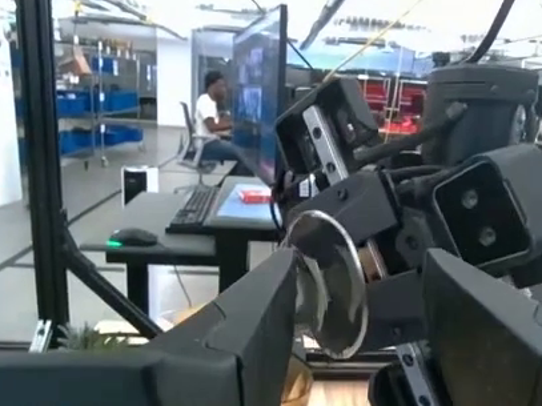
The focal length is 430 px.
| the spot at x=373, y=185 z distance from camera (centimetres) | 20 |
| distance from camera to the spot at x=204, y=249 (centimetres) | 136 |
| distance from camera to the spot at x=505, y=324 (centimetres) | 7 |
